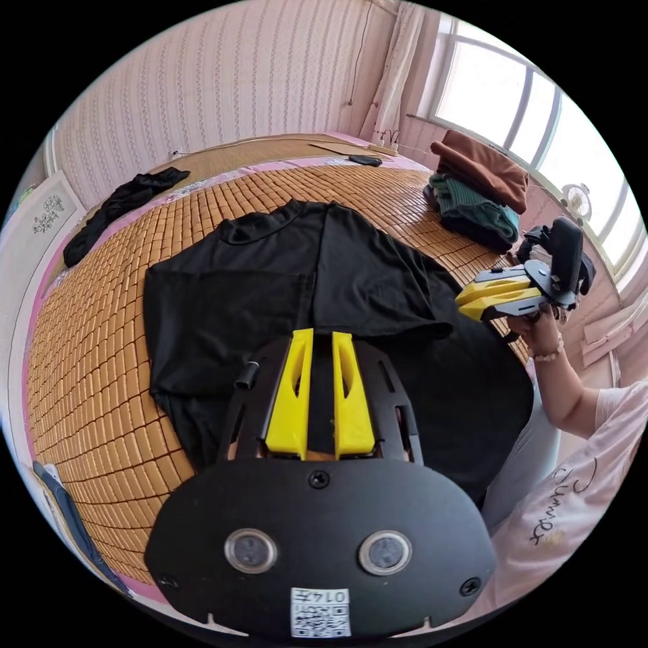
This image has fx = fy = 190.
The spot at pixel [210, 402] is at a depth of seventeen centimetres.
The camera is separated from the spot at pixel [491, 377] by twenty-three centimetres.
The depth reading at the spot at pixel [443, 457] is seventeen centimetres.
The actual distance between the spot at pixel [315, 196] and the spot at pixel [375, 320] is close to forty-two centimetres.
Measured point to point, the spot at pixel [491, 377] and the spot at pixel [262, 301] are thirty-eight centimetres apart.
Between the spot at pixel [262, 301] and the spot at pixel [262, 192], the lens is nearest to the spot at pixel [262, 301].
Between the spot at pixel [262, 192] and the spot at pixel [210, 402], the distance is fifty-four centimetres.
